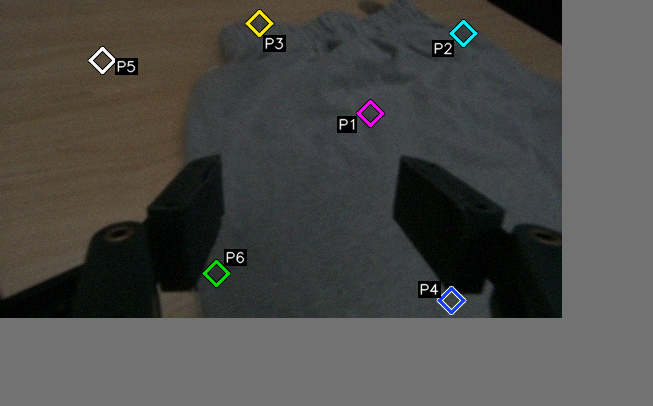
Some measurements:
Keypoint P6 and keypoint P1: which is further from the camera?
keypoint P1
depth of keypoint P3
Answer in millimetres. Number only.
293
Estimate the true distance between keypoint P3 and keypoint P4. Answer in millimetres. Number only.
285
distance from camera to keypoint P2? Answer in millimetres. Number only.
364
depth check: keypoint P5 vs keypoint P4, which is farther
keypoint P5
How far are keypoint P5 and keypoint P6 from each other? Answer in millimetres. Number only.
227
